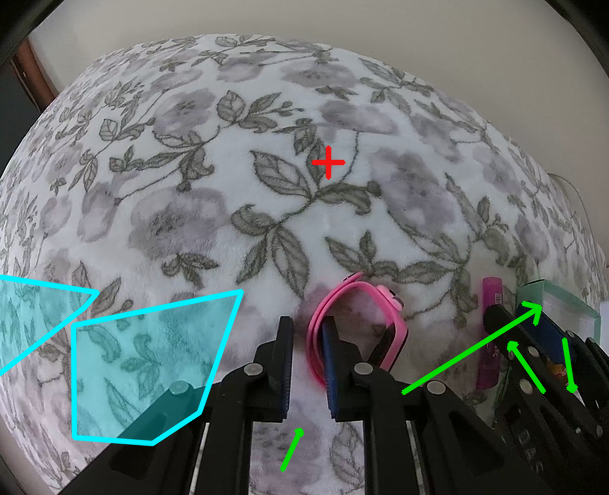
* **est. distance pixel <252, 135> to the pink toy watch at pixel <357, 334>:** 15.5 cm
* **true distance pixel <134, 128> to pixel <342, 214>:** 21.2 cm
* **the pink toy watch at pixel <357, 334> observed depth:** 12.5 cm
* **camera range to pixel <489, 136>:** 19.9 cm
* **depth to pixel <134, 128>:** 16.7 cm
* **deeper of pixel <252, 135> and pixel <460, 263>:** Pixel <252, 135>
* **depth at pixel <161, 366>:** 10.9 cm
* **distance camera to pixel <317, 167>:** 15.8 cm
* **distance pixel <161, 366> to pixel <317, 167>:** 16.2 cm
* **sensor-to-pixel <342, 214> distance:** 14.7 cm
